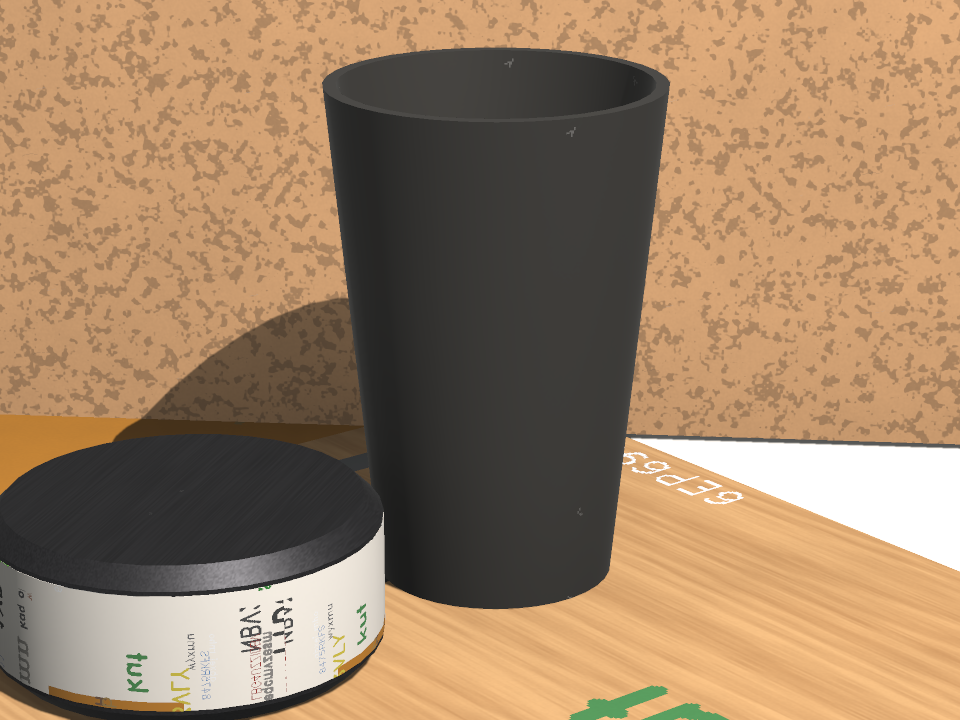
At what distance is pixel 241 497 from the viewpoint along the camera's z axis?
0.559 meters

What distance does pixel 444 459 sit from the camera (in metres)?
0.578

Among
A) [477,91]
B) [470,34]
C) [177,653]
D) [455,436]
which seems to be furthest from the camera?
[470,34]

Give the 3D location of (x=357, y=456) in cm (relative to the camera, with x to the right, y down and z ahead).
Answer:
(-3.2, 2.5, 68.3)

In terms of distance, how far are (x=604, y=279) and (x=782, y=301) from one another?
12.8 cm

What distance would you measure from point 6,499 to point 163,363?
0.495 feet

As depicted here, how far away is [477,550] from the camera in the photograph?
0.585 metres

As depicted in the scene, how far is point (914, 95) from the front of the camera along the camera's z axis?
2.179 ft

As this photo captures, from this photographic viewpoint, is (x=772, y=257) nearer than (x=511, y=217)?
No

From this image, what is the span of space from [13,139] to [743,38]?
192mm

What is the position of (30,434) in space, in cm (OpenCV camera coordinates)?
(-11.9, 2.0, 70.0)

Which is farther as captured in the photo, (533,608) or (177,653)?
(533,608)

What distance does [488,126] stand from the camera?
544 millimetres

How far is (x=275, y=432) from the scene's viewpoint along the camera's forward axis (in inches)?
27.59

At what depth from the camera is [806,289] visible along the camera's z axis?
2.240 ft

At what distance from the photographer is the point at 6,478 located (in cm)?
66.8

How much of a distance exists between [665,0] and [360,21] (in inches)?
3.06
